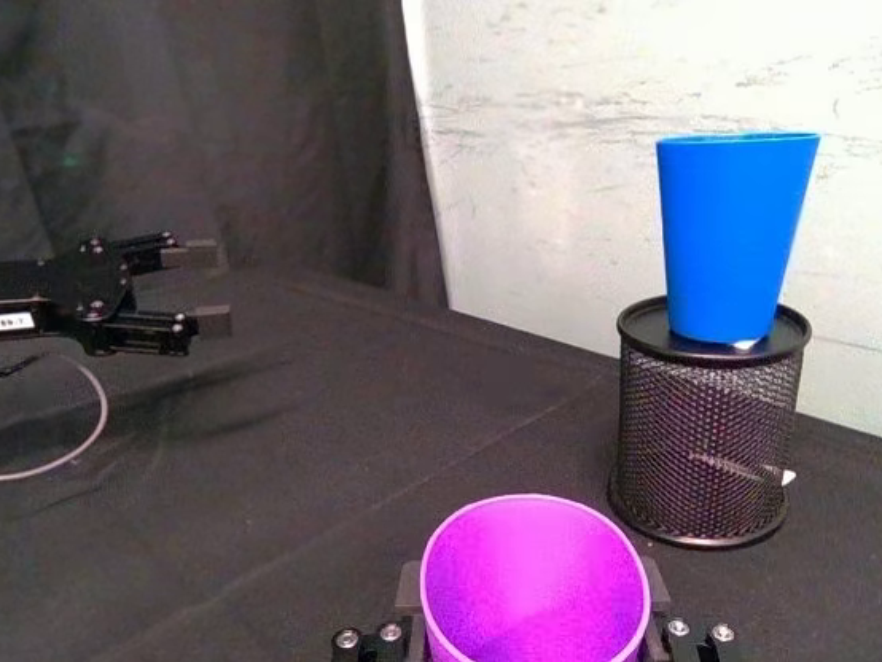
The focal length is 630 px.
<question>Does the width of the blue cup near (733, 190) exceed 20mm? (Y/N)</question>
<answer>Y</answer>
